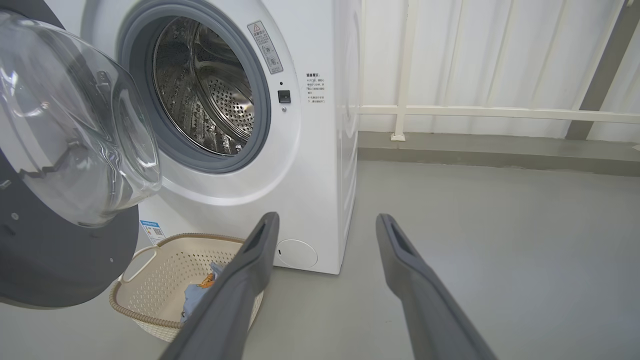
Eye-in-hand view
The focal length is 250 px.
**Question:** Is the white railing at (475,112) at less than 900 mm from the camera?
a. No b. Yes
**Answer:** a

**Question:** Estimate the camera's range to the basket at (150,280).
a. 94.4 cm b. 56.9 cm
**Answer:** b

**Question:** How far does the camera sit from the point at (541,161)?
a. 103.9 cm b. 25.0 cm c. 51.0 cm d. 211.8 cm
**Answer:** a

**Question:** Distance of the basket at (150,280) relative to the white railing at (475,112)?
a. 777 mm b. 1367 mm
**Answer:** b

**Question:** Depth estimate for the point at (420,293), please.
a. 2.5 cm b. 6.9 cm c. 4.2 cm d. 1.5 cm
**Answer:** b

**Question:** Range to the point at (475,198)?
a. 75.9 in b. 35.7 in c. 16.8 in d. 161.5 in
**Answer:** b

